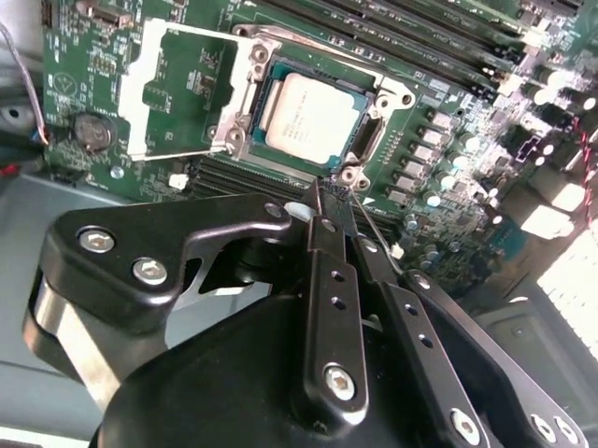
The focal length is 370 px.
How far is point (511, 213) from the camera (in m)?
0.227
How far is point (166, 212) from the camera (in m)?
0.089
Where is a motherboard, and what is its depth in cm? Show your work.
Position in the image: (447, 109)
Edge pixels: (49, 147), (583, 147)
Span in pixels = 583 - 49 = 534 px
Real span ~ 31.1 cm
Distance = focal length * real span / span in pixels = 370 * 31.1 / 534 = 21.5 cm
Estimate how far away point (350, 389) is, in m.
0.063
